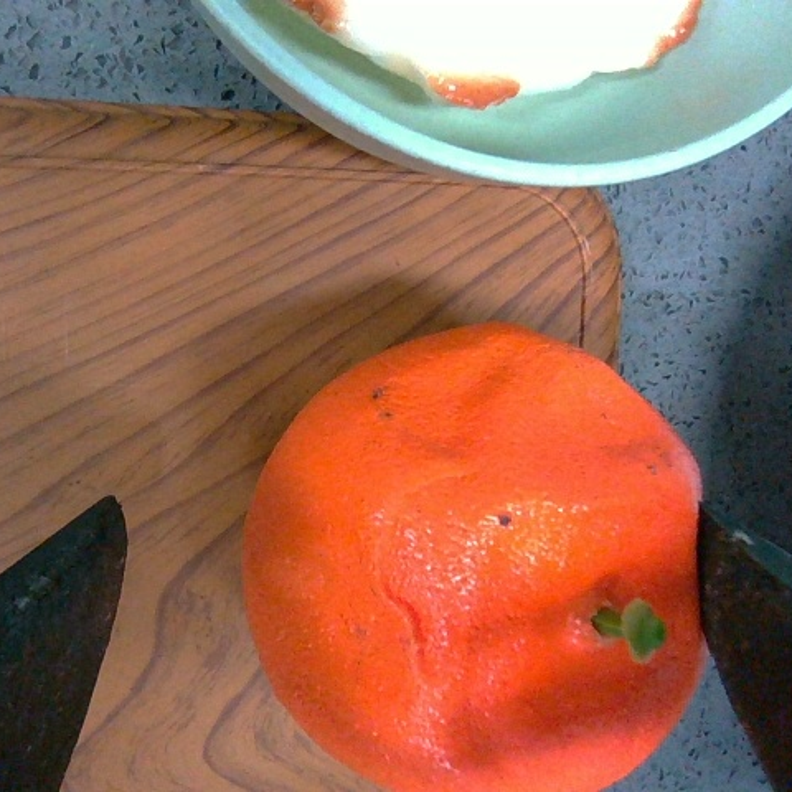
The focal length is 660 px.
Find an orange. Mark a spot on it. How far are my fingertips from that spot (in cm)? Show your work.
Where the fingertips would meet: pixel (400, 525), depth ~ 10.2 cm
Orange: pixel (467, 560), depth ~ 8.5 cm
Forward = object depth - fingertip depth = 8.5 - 10.2 = -1.7 cm
Right of the fingertips ~ 0.7 cm
Down from the fingertips ~ 0.2 cm
Distance = sqrt(forward**2 + right**2 + down**2) = sqrt((-1.7)**2 + 0.7**2 + 0.2**2) = 1.8 cm
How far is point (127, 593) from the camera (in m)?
0.131
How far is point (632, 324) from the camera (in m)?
0.163
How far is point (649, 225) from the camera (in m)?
0.161
